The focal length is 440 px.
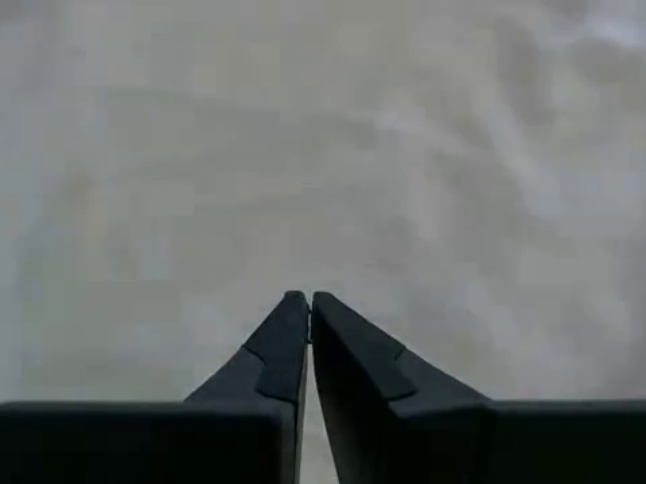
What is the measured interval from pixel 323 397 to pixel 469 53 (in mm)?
166

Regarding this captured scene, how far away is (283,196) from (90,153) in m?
0.08

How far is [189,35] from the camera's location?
18.3 cm

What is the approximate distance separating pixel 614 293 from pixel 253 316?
0.14m

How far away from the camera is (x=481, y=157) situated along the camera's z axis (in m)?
0.19

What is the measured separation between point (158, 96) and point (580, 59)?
182 millimetres

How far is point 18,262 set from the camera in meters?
0.16

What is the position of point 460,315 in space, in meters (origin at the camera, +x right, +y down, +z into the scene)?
(0.054, 0.029, 0.178)

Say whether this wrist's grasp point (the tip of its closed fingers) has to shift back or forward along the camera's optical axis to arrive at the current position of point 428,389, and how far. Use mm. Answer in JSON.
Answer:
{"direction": "back", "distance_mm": 47}

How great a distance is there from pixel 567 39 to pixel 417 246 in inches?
4.51

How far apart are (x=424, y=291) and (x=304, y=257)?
4.9 centimetres

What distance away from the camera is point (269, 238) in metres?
0.17

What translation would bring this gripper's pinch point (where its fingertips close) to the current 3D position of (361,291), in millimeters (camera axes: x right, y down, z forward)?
(15, 1, 66)

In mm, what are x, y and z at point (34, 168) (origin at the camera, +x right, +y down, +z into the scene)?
(-119, -30, 169)

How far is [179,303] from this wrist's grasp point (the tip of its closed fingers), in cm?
8.1

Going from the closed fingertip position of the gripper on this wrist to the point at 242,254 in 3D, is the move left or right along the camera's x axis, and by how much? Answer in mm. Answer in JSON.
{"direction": "left", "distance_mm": 32}

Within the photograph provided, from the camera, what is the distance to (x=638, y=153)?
19.5 centimetres

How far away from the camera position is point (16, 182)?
167 millimetres

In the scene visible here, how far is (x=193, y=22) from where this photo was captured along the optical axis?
0.604 feet

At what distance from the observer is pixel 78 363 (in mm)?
160

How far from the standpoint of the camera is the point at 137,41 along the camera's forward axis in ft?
0.59

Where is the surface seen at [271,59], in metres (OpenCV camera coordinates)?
(-0.023, -0.078, 0.185)
